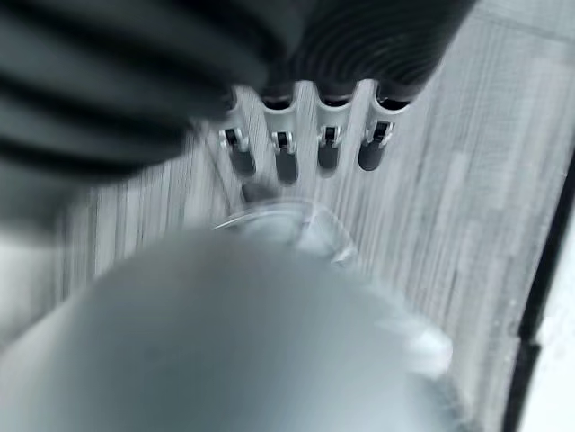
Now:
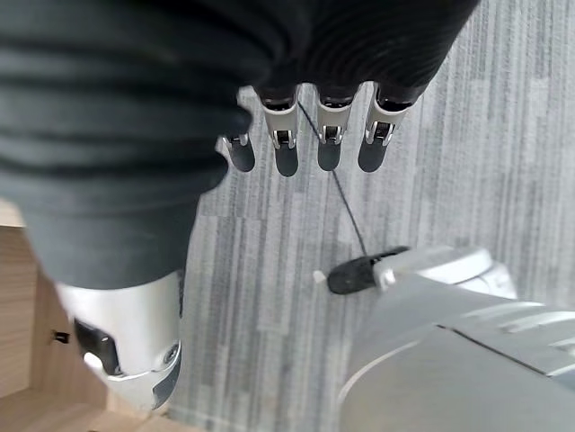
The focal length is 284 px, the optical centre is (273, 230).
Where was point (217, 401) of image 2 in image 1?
hidden
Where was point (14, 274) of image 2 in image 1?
out of view
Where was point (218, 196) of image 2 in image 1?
hidden
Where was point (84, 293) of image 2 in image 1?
moved
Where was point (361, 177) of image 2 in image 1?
hidden
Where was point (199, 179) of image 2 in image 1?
on the gripper
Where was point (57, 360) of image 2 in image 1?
out of view
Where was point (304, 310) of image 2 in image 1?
hidden
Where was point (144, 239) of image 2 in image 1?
on the gripper
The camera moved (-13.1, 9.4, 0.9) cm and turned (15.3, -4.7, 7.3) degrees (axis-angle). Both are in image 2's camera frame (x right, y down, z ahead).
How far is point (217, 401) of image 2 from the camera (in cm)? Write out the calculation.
Same point in image 1: hidden, so can't triangulate
Depth ~ 65.1 cm
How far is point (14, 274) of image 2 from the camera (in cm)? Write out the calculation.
Same point in image 1: out of view, so can't triangulate
Depth ~ 62.6 cm
